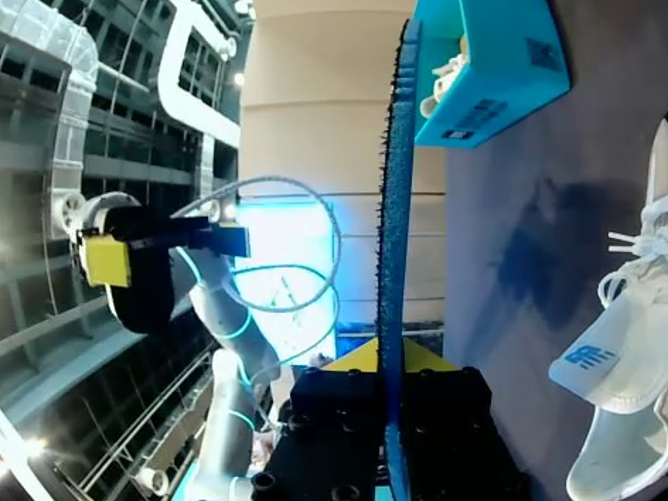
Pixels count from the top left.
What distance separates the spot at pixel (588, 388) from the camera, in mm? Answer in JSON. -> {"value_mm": 79}
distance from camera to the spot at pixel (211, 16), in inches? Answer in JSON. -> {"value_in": 172.6}
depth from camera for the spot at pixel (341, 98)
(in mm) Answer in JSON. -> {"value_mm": 1833}
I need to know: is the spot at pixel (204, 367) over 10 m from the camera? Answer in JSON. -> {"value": false}
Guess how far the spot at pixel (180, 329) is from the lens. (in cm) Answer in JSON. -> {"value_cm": 616.4}
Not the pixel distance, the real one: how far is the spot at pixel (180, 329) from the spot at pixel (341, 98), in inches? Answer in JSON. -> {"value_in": 250.3}
